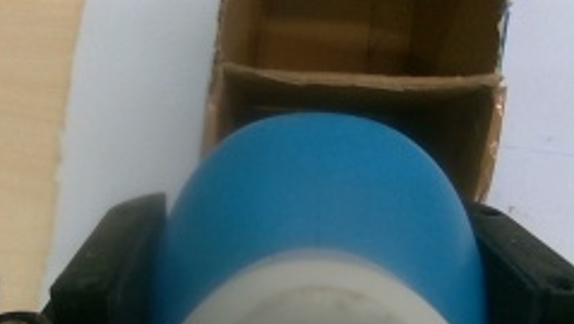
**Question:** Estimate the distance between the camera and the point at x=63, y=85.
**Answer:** Depth: 14.4 inches.

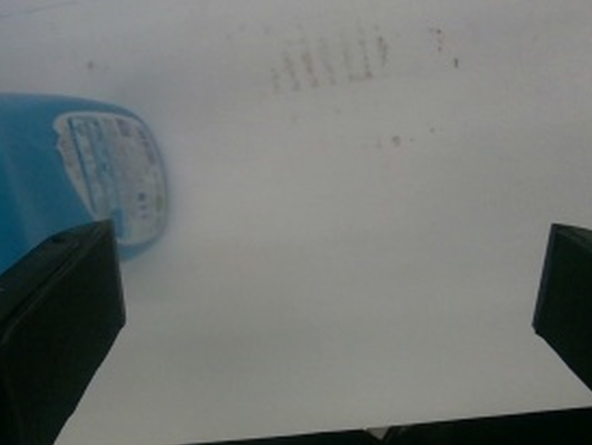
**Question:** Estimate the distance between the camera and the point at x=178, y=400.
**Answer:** Depth: 12.2 inches.

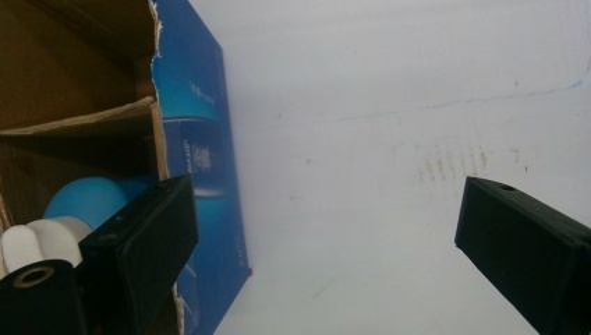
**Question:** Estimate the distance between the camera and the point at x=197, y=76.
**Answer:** Depth: 8.6 inches.

